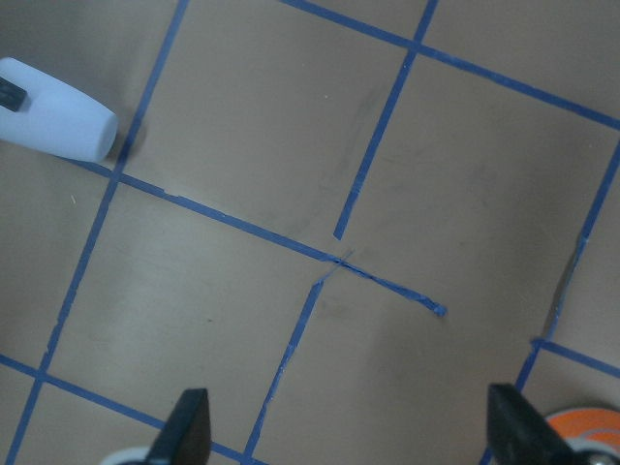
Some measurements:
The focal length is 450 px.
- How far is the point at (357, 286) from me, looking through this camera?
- Approx. 478 millimeters
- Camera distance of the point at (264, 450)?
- Approx. 492 millimeters
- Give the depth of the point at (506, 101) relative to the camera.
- Approx. 461 millimeters
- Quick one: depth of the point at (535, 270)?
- Approx. 468 millimeters
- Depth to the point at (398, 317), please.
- Approx. 477 millimeters
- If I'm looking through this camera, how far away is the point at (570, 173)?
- Approx. 462 millimeters
